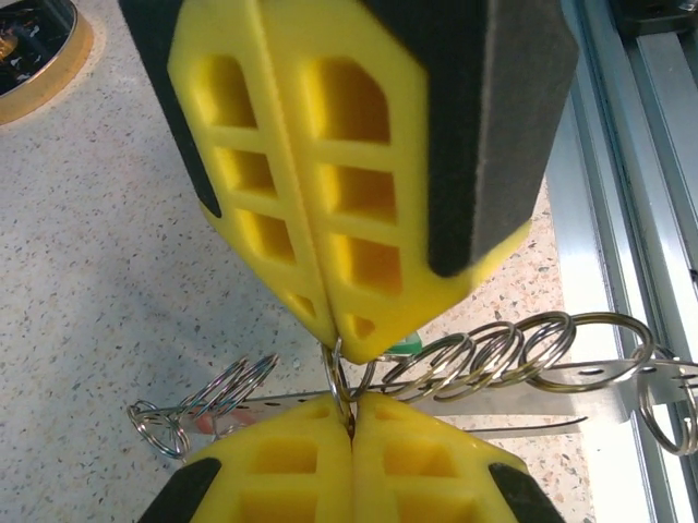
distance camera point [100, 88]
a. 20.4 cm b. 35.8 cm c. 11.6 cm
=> b
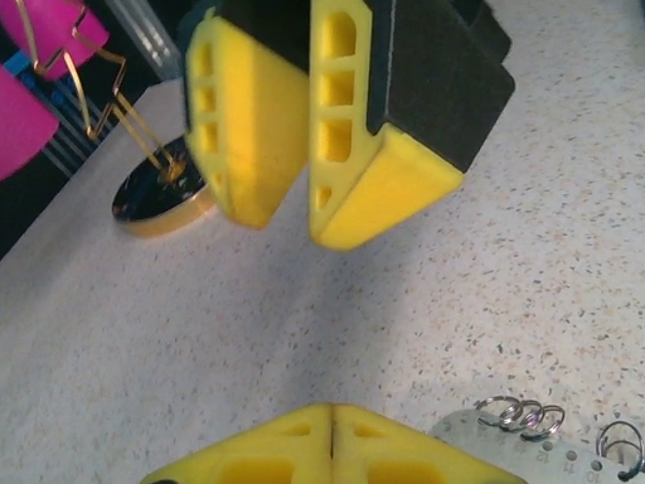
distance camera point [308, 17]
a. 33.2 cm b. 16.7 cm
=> b
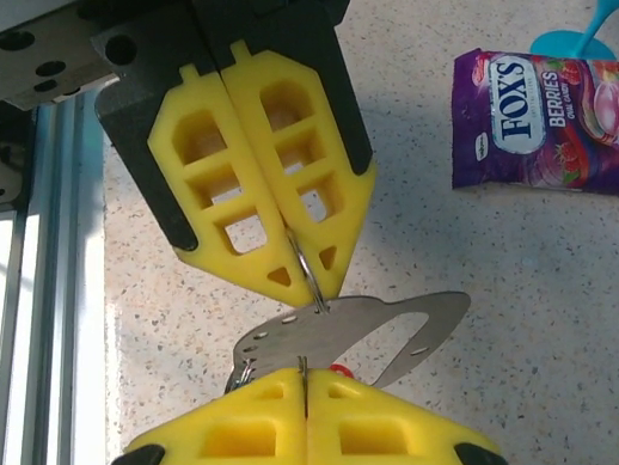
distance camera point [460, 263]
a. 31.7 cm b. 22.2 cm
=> a
